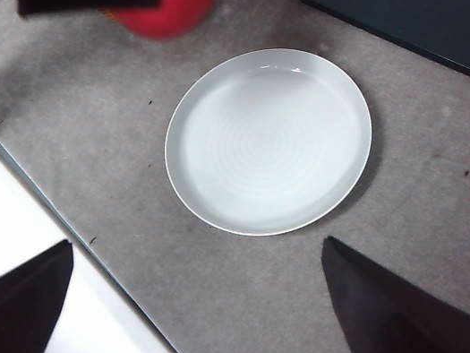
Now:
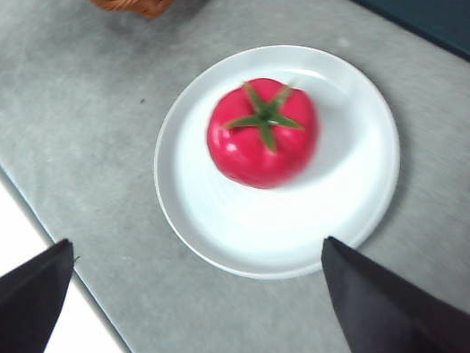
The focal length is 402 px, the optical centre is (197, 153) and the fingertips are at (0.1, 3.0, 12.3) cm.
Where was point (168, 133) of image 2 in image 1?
[176, 127]
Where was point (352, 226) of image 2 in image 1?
[337, 190]
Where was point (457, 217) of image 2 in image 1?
[423, 178]
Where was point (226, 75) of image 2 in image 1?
[224, 76]
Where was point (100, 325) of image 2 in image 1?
[115, 297]
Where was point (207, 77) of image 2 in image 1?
[208, 78]
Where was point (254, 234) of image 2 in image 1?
[253, 204]
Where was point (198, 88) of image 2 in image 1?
[200, 87]
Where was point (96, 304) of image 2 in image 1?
[111, 278]
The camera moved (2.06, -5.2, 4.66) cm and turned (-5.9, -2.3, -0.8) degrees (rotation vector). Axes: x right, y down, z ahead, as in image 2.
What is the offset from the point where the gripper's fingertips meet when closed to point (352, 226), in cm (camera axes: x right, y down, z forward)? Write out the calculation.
Same point in image 1: (337, 190)
Lens distortion: small
With the camera's turn undone = (337, 190) rotated by (5.9, 2.3, 0.8) degrees = (354, 151)
Shift in y = 151 - 226 = -75 px
Pixels from centre = 151 - 153 = -2 px
Depth = (focal length × move down - pixels from centre × move ahead) / shift = (402 × (-5.2) - (-2) × 4.66) / (-75) = (-2090.4 - (-9.32)) / (-75) = -2081.08 / (-75) = 27.7 cm
Right of the camera = (x - centre x) × depth / focal length = (352 - 197) × 27.7 / 402 = 10.7 cm
Down from the camera = (y - centre y) × depth / focal length = (226 - 153) × 27.7 / 402 = 5.0 cm
From the fingertips = (right, down, depth) - fingertips = (10.7, 5.0, 27.7) - (0.1, 3.0, 12.3) = (10.6, 2.0, 15.4) cm
Is that point where the fingertips would close? no
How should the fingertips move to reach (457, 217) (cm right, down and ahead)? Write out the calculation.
Same point in image 1: (423, 178)
Lens distortion: small
With the camera's turn undone = (423, 178) rotated by (5.9, 2.3, 0.8) degrees = (444, 140)
Shift in y = 140 - 217 = -77 px
Pixels from centre = 140 - 153 = -13 px
Depth = (focal length × move down - pixels from centre × move ahead) / shift = (402 × (-5.2) - (-13) × 4.66) / (-77) = (-2090.4 - (-60.58)) / (-77) = -2029.82 / (-77) = 26.4 cm
Right of the camera ≈ 16.9 cm
Down from the camera ≈ 4.1 cm
From the fingertips = (right, down, depth) - fingertips = (16.9, 4.1, 26.4) - (0.1, 3.0, 12.3) = (16.8, 1.1, 14.1) cm
Is that point where the fingertips would close? no
